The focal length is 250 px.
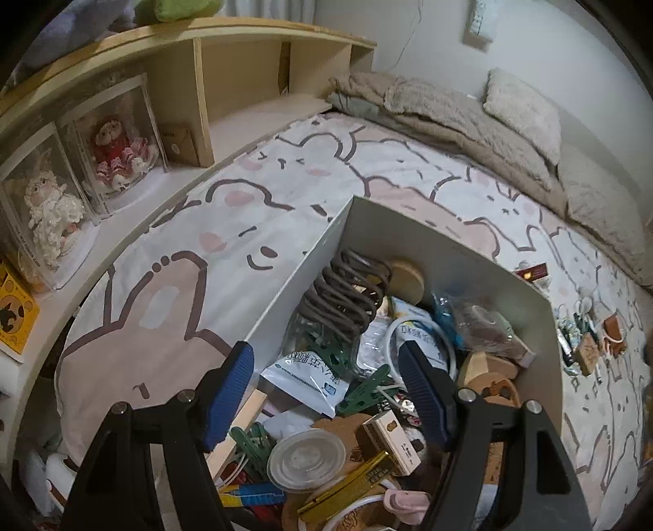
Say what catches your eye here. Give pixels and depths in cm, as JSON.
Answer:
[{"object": "bed", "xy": [163, 262], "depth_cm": 27.0}]

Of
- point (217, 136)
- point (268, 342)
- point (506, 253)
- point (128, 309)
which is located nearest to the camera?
point (268, 342)

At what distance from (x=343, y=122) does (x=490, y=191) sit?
0.468 m

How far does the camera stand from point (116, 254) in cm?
26.1

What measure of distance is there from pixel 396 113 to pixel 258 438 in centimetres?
85.9

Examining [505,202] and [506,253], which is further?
[505,202]

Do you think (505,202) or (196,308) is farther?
(505,202)

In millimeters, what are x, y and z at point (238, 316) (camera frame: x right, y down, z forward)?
(-90, 38, 251)

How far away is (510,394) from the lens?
0.166 metres

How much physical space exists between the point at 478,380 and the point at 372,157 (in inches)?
20.52

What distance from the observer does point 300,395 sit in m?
0.182

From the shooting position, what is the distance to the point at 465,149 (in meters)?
0.630

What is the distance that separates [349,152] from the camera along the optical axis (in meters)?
0.531

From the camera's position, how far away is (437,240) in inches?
8.88

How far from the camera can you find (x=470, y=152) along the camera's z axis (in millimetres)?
629

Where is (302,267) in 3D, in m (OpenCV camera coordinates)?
(-0.015, -0.009, 0.170)

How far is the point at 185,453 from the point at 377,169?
56.2 centimetres

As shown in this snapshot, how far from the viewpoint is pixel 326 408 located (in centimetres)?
17.8
